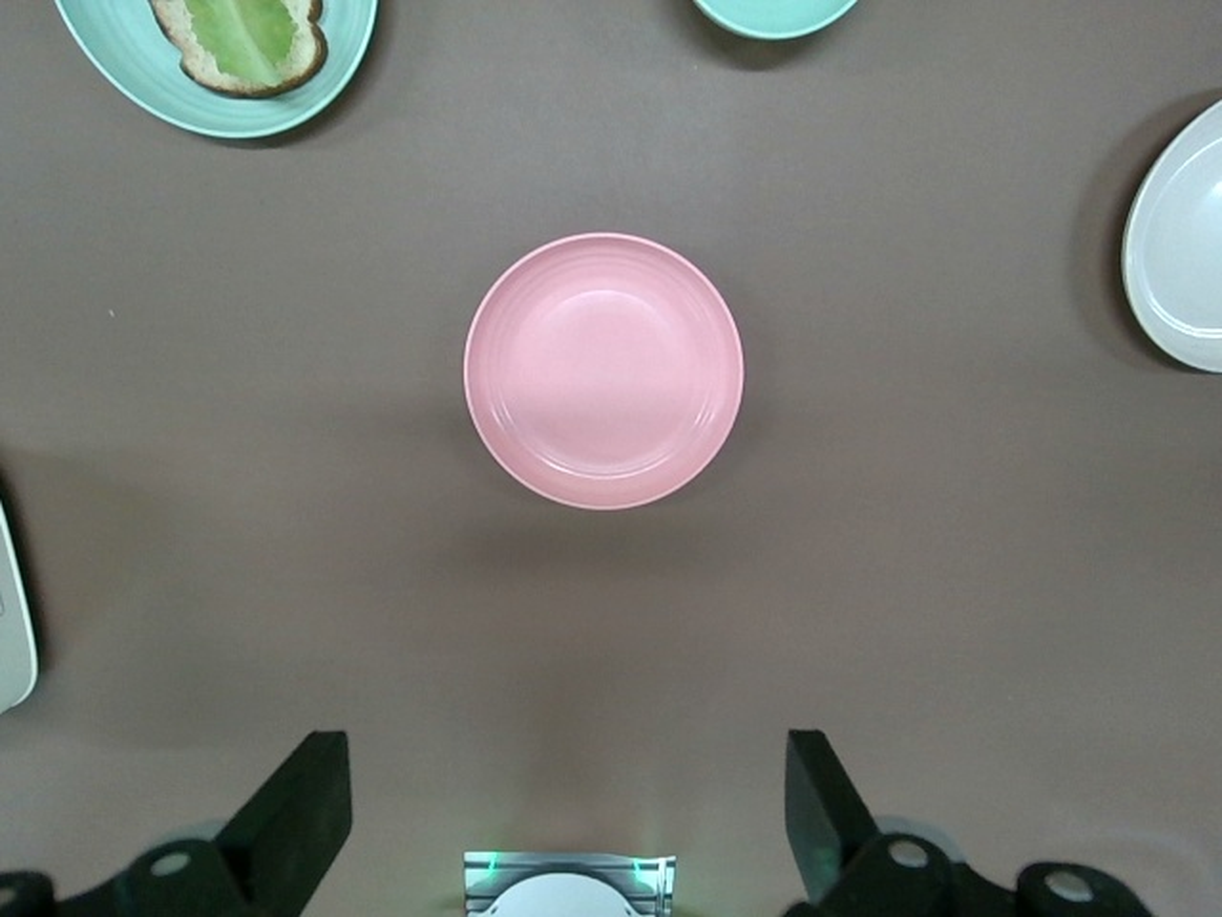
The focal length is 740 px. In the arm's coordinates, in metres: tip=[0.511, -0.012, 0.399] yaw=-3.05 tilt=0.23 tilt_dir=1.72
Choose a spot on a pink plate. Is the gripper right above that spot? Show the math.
Pink plate: pixel (604, 352)
Spot straight below the gripper: (593, 378)
Error right in the image ≈ 0.009 m
Error up in the image ≈ 0.019 m
Image right, in the arm's axes = (cos(yaw), sin(yaw)) = (cos(-3.05), sin(-3.05)) = (-0.996, -0.091)
Image up, in the arm's axes = (-sin(yaw), cos(yaw)) = (0.091, -0.996)
Move = error right × image right + error up × image up = 0.009 × (-0.996, -0.091) + 0.019 × (0.091, -0.996) = (-0.007, -0.020) m
New position = tip + move = (0.511, -0.012) + (-0.007, -0.020) = (0.504, -0.032) m
Distance to move = √((-0.007)² + (-0.020)²) = 0.021 m
Lined up (within 0.02 m)? 0.021 ≥ 0.02, so no
